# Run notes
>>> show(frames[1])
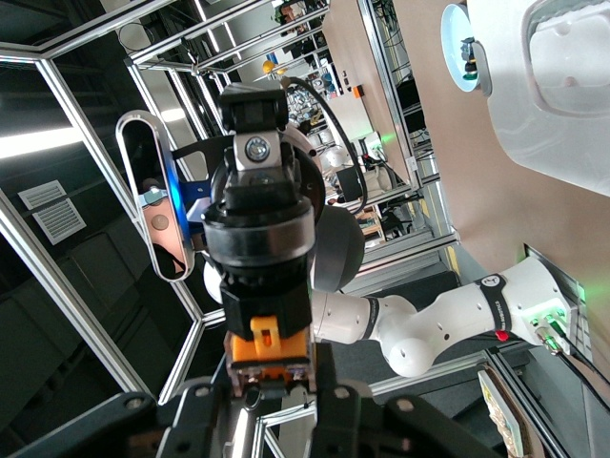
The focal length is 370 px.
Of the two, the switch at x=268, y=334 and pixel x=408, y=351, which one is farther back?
Between the switch at x=268, y=334 and pixel x=408, y=351, the object deeper in the scene is pixel x=408, y=351.

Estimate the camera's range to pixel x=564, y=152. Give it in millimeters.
The camera's distance to pixel x=564, y=152 comes out to 334 millimetres.

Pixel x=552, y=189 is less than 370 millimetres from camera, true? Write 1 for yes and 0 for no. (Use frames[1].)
0

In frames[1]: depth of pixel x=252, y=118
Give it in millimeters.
The estimated depth of pixel x=252, y=118 from the camera is 142 millimetres.

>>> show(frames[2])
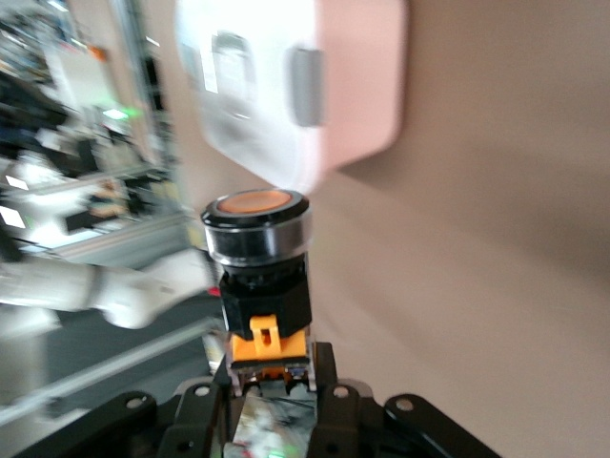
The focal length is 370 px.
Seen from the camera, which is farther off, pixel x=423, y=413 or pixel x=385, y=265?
Checking pixel x=423, y=413 against pixel x=385, y=265, the farther from the camera turns out to be pixel x=385, y=265.

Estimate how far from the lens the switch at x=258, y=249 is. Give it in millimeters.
The camera is separated from the switch at x=258, y=249 by 110 millimetres.

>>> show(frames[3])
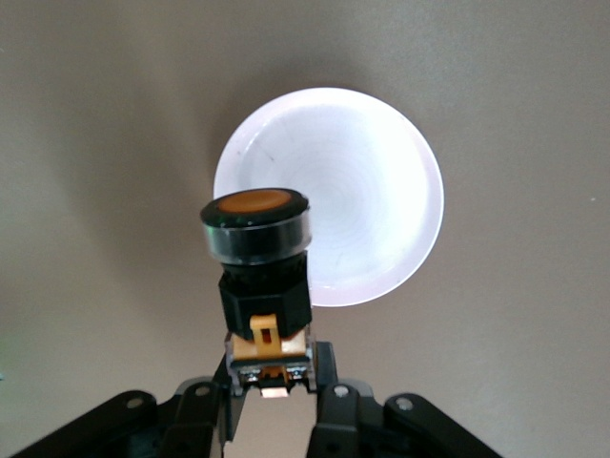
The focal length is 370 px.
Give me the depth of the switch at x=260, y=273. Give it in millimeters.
From the look of it, the switch at x=260, y=273 is 115 millimetres from the camera.

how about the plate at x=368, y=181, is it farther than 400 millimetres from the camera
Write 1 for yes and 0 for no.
0

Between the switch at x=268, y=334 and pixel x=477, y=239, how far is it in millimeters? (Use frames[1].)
Pixel x=477, y=239 and the switch at x=268, y=334 are 1263 millimetres apart.

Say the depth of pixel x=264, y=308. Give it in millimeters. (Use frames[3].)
The camera sees pixel x=264, y=308 at a depth of 116 millimetres.

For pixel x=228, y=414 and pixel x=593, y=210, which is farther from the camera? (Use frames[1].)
Of pixel x=228, y=414 and pixel x=593, y=210, the more remote from the camera is pixel x=593, y=210.

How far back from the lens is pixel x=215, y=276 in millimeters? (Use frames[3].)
Pixel x=215, y=276 is at a depth of 357 millimetres.

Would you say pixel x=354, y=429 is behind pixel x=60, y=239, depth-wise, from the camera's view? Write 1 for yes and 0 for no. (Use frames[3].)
0

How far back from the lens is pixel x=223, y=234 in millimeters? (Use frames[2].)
From the look of it, pixel x=223, y=234 is 110 millimetres from the camera.

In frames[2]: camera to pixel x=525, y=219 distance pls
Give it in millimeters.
Along the camera's viewing axis, pixel x=525, y=219 is 347 millimetres out.

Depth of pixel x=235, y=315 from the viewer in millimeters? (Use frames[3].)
Pixel x=235, y=315 has a depth from the camera of 119 millimetres.

